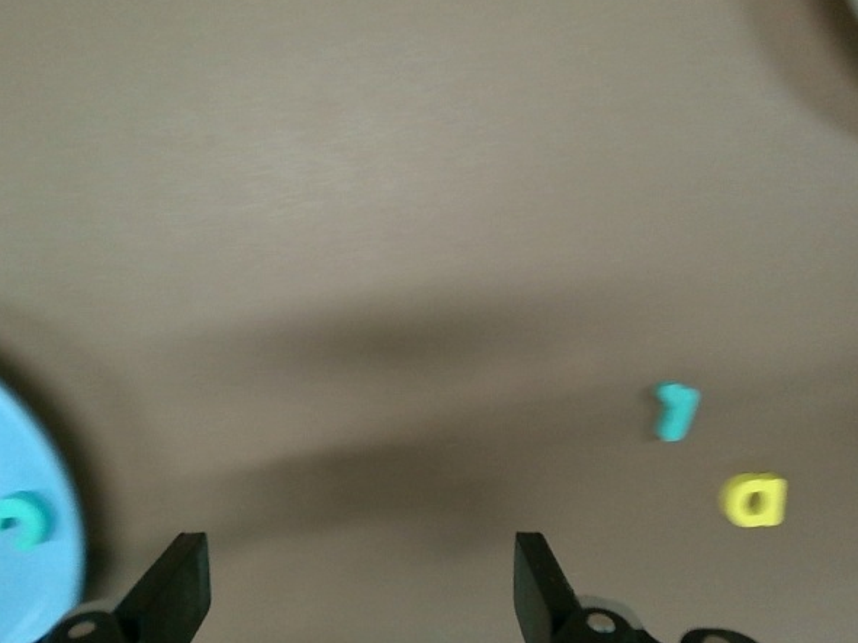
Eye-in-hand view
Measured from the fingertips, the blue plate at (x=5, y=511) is 175 mm away.
